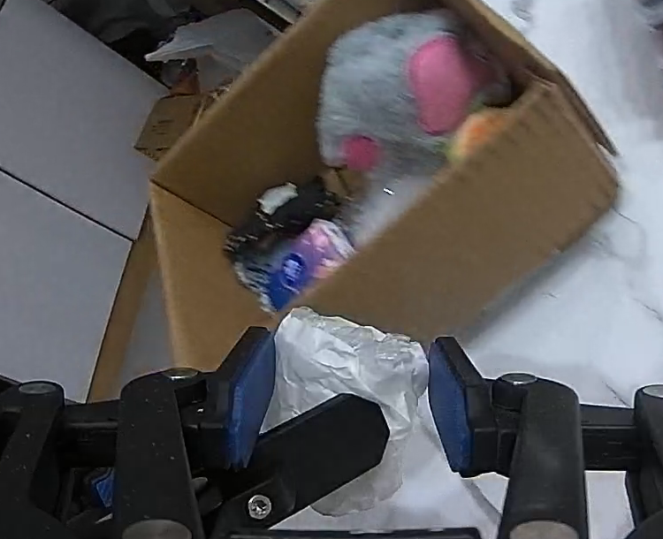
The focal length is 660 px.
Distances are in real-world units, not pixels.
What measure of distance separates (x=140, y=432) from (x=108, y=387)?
1790 mm

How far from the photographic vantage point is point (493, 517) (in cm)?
27.4

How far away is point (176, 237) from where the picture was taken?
35.9cm

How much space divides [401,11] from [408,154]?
9.0cm

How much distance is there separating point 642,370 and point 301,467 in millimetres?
192

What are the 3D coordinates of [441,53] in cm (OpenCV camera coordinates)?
(5.2, -10.1, 29.7)

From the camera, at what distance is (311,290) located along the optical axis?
25.7 cm

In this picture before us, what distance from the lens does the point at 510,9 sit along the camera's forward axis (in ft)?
1.267

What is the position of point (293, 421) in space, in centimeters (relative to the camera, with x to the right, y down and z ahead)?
(-0.7, 2.9, 12.4)

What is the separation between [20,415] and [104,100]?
182.3 cm

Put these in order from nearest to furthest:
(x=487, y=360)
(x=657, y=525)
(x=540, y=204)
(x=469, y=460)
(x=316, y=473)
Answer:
(x=657, y=525) → (x=469, y=460) → (x=316, y=473) → (x=540, y=204) → (x=487, y=360)

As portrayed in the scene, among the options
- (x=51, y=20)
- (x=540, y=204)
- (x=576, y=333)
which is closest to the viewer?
(x=540, y=204)

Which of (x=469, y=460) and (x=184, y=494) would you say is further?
(x=469, y=460)

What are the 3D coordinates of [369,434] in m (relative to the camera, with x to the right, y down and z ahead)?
(0.008, 0.034, 0.133)

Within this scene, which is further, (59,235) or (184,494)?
(59,235)

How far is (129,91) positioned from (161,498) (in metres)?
1.899

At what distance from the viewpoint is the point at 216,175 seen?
389 mm

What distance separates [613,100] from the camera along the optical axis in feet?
1.026

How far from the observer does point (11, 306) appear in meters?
1.530

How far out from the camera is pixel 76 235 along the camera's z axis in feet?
5.516

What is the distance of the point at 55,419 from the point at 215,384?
31mm

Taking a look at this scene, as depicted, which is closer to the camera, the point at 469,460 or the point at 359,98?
the point at 469,460

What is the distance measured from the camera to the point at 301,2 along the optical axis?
1071 millimetres
